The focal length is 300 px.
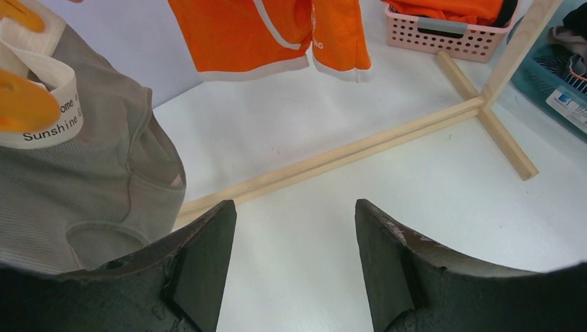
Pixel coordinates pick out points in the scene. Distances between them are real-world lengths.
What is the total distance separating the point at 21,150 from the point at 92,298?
20.2 cm

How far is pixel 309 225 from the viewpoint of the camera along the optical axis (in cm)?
48.3

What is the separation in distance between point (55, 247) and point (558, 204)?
0.585 meters

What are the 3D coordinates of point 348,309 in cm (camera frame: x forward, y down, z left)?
(42.2, 20.2, -7.1)

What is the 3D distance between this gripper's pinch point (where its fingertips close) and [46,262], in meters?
0.164

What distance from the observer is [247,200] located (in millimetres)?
522

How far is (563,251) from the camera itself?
403 millimetres

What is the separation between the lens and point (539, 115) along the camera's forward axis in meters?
0.488

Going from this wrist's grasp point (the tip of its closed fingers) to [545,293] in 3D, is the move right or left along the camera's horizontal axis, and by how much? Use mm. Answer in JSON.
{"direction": "right", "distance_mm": 34}

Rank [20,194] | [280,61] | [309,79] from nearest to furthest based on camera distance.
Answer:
[20,194]
[280,61]
[309,79]

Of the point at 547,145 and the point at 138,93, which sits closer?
the point at 138,93

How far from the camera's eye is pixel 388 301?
9.5 cm

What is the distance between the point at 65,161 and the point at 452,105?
1.811ft

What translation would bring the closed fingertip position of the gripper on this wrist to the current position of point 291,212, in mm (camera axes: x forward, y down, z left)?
(348, 58, 10)

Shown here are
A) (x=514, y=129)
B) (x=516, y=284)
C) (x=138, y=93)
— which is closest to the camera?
(x=516, y=284)

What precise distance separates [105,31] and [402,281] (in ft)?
1.978

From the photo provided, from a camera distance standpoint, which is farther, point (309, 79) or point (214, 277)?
point (309, 79)

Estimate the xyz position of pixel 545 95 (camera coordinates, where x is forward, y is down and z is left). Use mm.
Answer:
(459, -111, -384)

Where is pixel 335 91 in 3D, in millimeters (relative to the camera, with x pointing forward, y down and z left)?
(586, -147, -73)

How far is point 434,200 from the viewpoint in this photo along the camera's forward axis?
46.3cm

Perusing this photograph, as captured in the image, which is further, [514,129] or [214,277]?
[514,129]

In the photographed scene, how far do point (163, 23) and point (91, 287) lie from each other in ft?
1.952

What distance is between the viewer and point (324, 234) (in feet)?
1.552

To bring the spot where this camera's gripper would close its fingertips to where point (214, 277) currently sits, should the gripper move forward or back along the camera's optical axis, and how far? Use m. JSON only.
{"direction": "back", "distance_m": 0.039}

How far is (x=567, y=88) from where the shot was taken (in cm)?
41.6

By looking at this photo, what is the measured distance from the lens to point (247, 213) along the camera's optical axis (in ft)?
1.677

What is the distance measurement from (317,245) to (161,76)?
0.460m
